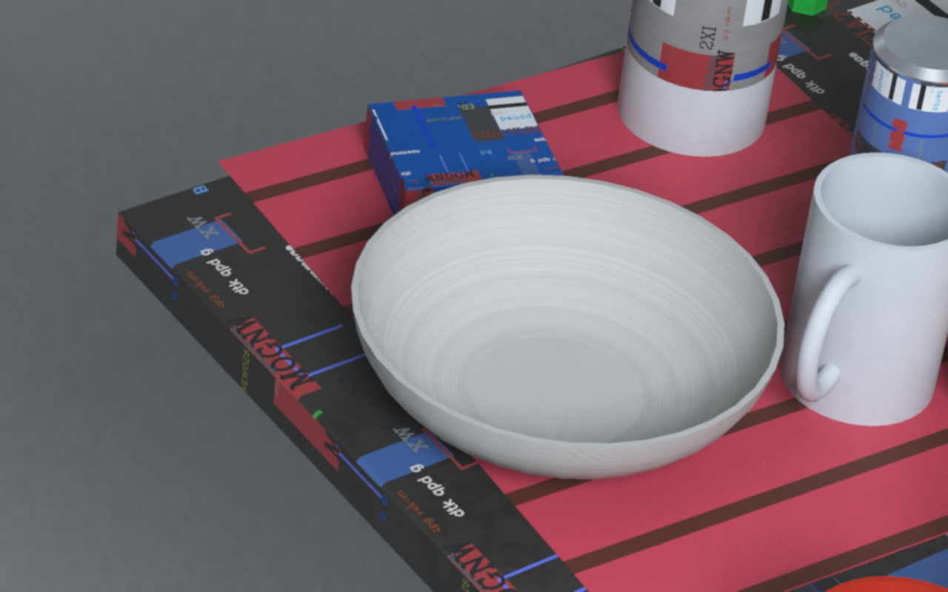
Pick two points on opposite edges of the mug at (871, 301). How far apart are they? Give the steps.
Real size: about 12.4 cm
Edges: (848, 422), (901, 155)
Size in the image = sqrt((901 - 848)^2 + (422 - 155)^2) = 272 px
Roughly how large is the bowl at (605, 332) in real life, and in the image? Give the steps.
Real size: about 19.0 cm
Edges: (352, 297), (778, 357)
Size in the image = sqrt((778 - 352)^2 + (357 - 297)^2) = 430 px
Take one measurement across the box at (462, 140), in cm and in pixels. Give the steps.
Real size: about 8.4 cm
Edges: (371, 162), (537, 123)
Size in the image = sqrt((537 - 371)^2 + (162 - 123)^2) = 171 px
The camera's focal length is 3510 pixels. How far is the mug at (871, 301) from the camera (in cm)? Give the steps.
Depth = focal length * real size / size in the image = 3510 * 12.4 / 272 = 160.0 cm
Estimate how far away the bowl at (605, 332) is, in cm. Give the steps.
Depth = focal length * real size / size in the image = 3510 * 19.0 / 430 = 155.1 cm
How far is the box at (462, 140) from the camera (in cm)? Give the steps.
Depth = focal length * real size / size in the image = 3510 * 8.4 / 171 = 172.4 cm
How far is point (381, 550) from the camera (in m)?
2.80
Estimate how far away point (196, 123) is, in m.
3.23
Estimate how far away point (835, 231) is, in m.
1.55
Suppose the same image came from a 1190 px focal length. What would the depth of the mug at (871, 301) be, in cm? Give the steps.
Depth = focal length * real size / size in the image = 1190 * 12.4 / 272 = 54.2 cm
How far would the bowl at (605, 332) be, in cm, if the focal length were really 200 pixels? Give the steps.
Depth = focal length * real size / size in the image = 200 * 19.0 / 430 = 8.8 cm
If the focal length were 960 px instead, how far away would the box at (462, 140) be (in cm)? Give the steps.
Depth = focal length * real size / size in the image = 960 * 8.4 / 171 = 47.2 cm
